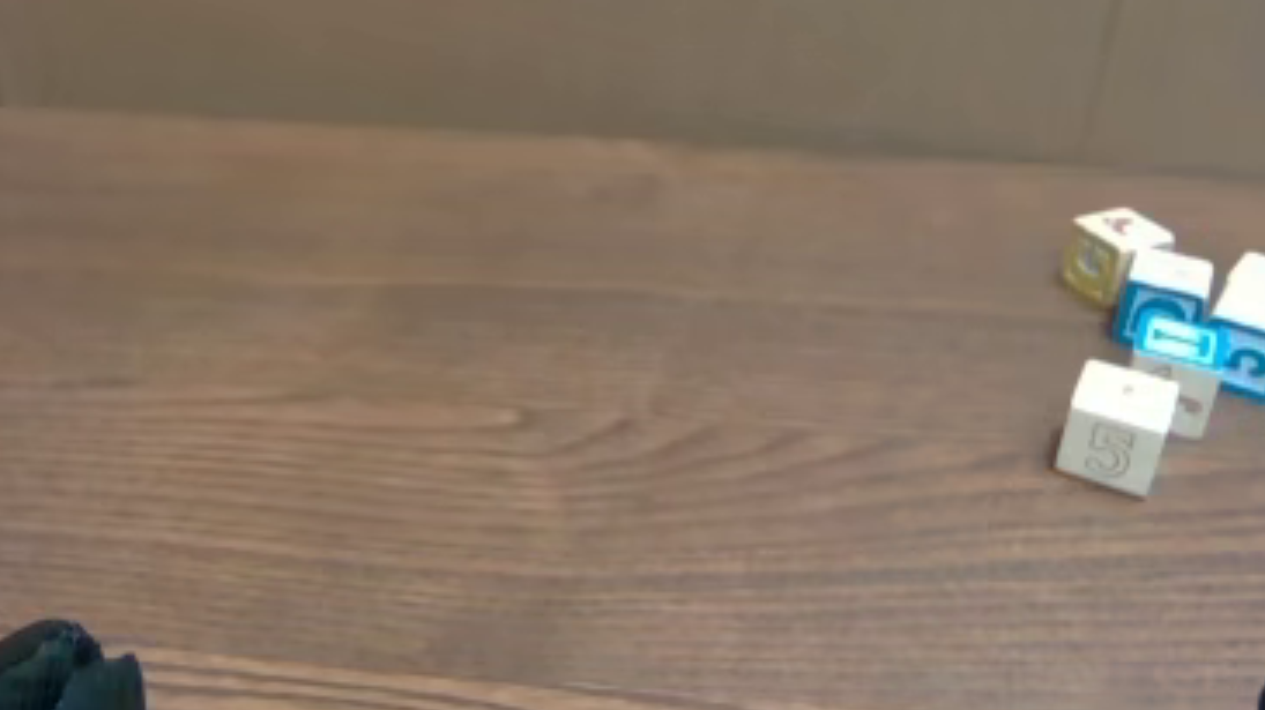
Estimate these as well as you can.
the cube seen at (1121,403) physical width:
29 millimeters.
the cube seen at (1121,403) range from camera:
358 millimeters.
